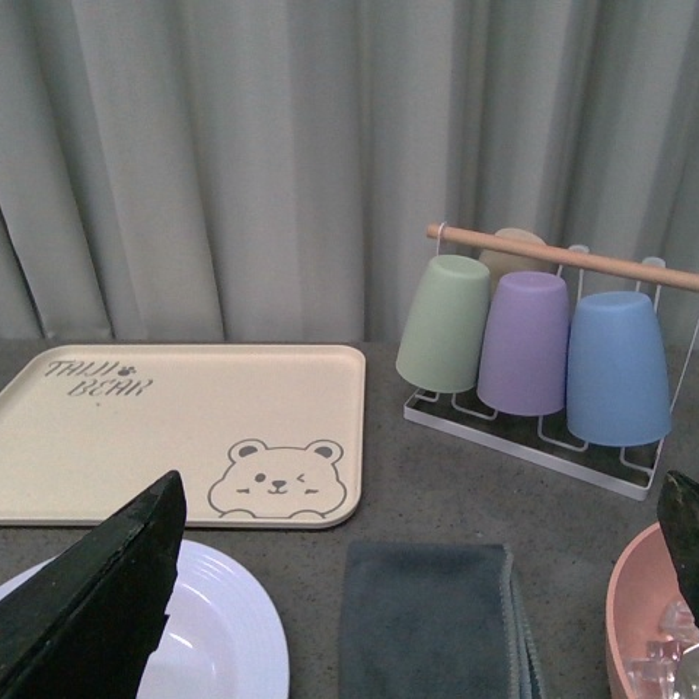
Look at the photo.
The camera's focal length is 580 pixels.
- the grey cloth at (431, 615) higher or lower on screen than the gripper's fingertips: Lower.
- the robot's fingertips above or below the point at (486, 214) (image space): Below.
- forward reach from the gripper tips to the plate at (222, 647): 13.9 cm.
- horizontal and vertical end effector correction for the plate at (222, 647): 9.5 cm left, 26.0 cm down.
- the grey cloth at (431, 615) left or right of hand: Right.
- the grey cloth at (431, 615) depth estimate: 37.5 cm.
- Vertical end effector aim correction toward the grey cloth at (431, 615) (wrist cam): Down.
